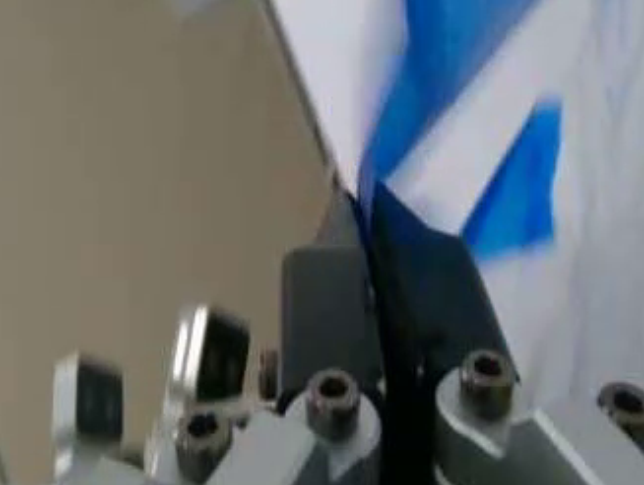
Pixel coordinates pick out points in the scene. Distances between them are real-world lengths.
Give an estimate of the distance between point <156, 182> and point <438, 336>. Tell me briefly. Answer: About 7.0 ft, straight-line.
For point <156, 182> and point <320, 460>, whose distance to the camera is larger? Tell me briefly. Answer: It would be point <156, 182>.
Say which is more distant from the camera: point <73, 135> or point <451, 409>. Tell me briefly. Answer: My answer is point <73, 135>.
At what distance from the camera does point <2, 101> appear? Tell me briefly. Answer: Depth: 6.8 ft.
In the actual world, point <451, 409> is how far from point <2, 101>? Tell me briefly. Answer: About 7.5 ft, straight-line.
